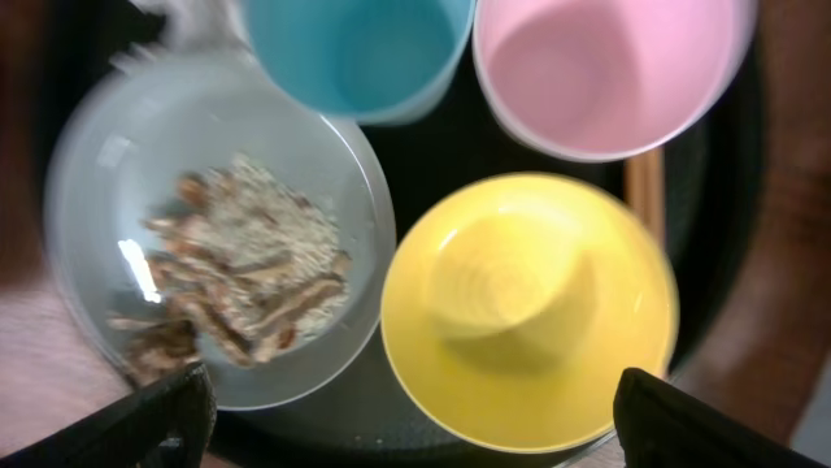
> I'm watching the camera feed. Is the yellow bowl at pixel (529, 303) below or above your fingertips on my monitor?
In the picture, the yellow bowl at pixel (529, 303) is above the fingertips.
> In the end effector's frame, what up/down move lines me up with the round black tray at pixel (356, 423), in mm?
Go 131 millimeters down.
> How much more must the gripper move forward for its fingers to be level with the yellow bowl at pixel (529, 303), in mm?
117 millimeters ahead.
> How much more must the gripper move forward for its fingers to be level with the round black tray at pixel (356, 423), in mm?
104 millimeters ahead.
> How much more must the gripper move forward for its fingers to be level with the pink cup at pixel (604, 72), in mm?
145 millimeters ahead.
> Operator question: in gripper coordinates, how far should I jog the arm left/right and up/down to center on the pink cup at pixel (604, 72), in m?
The in-plane displacement from the gripper axis to the pink cup at pixel (604, 72) amounts to 0.092 meters right and 0.058 meters up.
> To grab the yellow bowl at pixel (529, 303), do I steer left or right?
That's right.
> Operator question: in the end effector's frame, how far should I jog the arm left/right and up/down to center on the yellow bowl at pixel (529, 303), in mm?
It's 62 millimeters right and 56 millimeters down in the gripper's frame.
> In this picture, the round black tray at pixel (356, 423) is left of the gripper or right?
Left, judging by the image.
